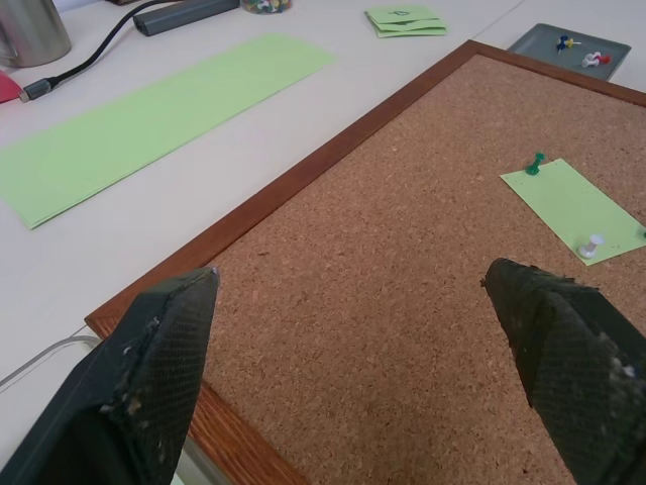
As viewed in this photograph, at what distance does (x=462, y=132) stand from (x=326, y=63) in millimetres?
161

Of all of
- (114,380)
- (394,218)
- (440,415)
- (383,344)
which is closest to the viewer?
(114,380)

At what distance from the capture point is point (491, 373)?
171 millimetres

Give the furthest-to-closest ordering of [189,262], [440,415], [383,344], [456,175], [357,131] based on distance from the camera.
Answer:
1. [357,131]
2. [456,175]
3. [189,262]
4. [383,344]
5. [440,415]

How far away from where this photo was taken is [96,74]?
36.7 centimetres

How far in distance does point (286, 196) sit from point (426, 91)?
0.162 m

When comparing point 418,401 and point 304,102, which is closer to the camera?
point 418,401

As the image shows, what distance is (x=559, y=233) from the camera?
22.1 cm

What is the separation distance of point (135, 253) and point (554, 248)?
23.2cm

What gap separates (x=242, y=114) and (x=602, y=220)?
258 mm

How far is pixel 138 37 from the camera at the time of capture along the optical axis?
1.374ft

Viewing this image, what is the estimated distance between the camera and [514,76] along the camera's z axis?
0.339 meters

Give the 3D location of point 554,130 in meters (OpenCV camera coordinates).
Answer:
(0.167, -0.082, 0.286)

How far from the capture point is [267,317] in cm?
18.9

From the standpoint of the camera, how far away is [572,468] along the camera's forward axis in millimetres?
70

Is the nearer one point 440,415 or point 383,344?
point 440,415

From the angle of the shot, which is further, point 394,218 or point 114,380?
point 394,218

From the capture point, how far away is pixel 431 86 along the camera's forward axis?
327mm

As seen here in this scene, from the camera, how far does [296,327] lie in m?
0.185

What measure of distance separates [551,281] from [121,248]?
220 millimetres

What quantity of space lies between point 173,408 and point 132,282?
158mm

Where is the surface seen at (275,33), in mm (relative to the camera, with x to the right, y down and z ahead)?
(-51, -224, 423)

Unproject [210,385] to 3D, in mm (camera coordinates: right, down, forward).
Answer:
(-47, 59, 167)
